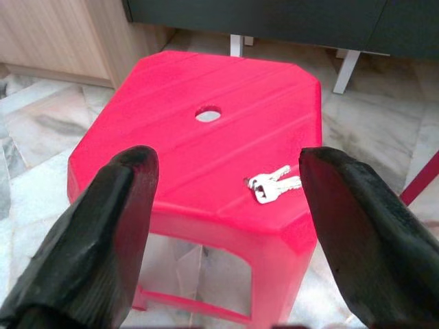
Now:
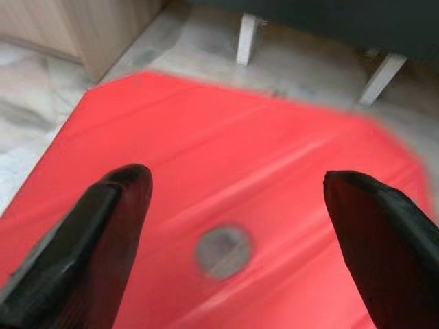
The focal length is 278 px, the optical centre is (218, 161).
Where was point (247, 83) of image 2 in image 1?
hidden
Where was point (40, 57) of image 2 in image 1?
[77, 86]
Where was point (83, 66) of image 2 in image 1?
[112, 88]
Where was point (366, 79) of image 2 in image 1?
[338, 76]
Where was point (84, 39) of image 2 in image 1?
[113, 65]
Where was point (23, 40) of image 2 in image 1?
[67, 73]
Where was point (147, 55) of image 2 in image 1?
hidden
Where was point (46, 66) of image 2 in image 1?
[82, 92]
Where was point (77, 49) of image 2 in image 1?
[108, 73]
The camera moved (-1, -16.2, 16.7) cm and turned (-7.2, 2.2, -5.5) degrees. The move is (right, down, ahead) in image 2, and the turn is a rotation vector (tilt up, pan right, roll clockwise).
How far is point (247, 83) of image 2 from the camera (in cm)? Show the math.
Same point in image 1: hidden, so can't triangulate
Depth ~ 84.0 cm
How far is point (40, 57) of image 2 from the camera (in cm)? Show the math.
Same point in image 1: (77, 86)
Lens distortion: small
With the camera's turn undone = (77, 86) rotated by (7.2, -2.2, 5.5) degrees = (66, 30)
Shift in y = 30 - 57 = -27 px
Pixels from centre = 30 - 161 = -131 px
Depth = (focal length * move down - pixels from centre * move ahead) / shift = (278 * (-16.2) - (-131) * 16.7) / (-27) = (-4503.6 - (-2187.7)) / (-27) = -2315.9 / (-27) = 85.8 cm
